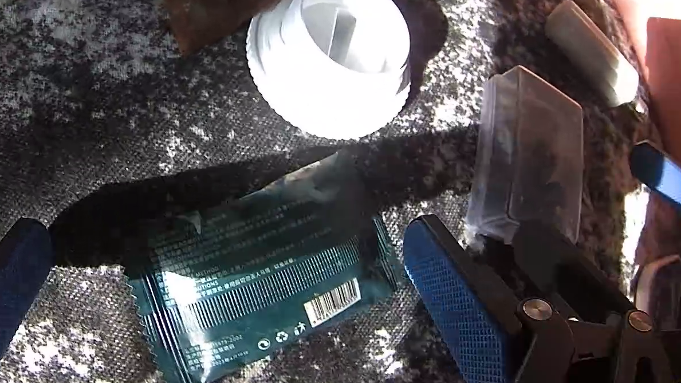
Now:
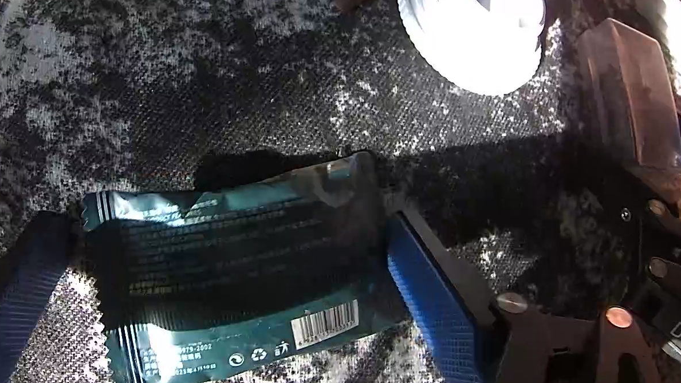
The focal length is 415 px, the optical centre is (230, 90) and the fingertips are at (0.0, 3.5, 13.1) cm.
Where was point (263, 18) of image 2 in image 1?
[102, 62]
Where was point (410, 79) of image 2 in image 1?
[250, 123]
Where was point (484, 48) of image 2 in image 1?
[328, 94]
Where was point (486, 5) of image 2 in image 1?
[344, 45]
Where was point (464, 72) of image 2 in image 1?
[310, 117]
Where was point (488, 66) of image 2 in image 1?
[340, 111]
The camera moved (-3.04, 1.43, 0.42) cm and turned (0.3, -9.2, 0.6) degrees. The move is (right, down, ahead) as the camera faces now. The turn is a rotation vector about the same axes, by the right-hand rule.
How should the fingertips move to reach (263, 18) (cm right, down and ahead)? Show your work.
Match in image 1: (102, 62)
Lens distortion: small
Without the rotation = (102, 62) rotated by (-0.3, 9.2, -0.6) degrees = (172, 66)
Parallax in x = 172 - 263 = -91 px
Pixels from centre = 172 - 230 = -58 px
Depth = (focal length * move right - pixels from centre * move ahead) / parallax = (415 * (-3.04) - (-58) * 0.42) / (-91) = (-1261.6 - (-24.36)) / (-91) = -1237.24 / (-91) = 13.6 cm
Right of the camera = (x - centre x) * depth / focal length = (263 - 230) * 13.6 / 415 = 1.1 cm
Down from the camera = (y - centre y) * depth / focal length = (18 - 90) * 13.6 / 415 = -2.4 cm
Offset = (right, down, depth) - fingertips = (1.1, -2.4, 13.6) - (0.0, 3.5, 13.1) = (1.1, -5.9, 0.5) cm
If I closed now, would that point be between the fingertips? no
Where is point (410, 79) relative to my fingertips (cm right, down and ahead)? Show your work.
Match in image 1: (250, 123)
Lens distortion: too large to triangulate
Depth by eye ~ 12.4 cm
Right of the camera ~ 5.8 cm
Down from the camera ~ -0.4 cm
Offset = (right, down, depth) - fingertips = (5.8, -0.4, 12.4) - (0.0, 3.5, 13.1) = (5.8, -3.9, -0.7) cm
If I closed now, would that point be between the fingertips? no
